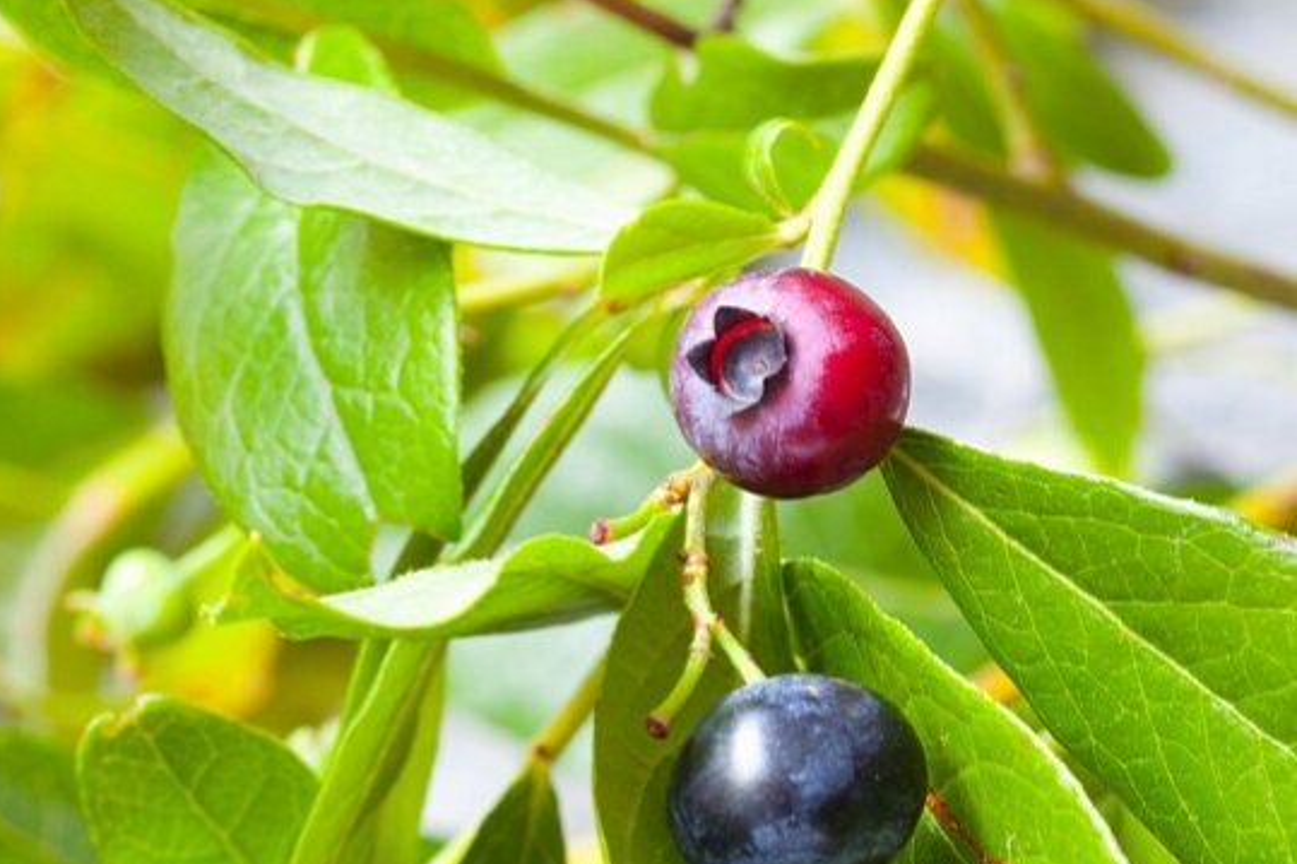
Query: distance camera the unripe red berry at (790, 383)
(in centimeters) Roughly is fine.
Result: 19 cm
Query: Tell me the width of the unripe red berry at (790, 383) in the real world. (in centimeters) Roughly is fine.
Result: 1 cm
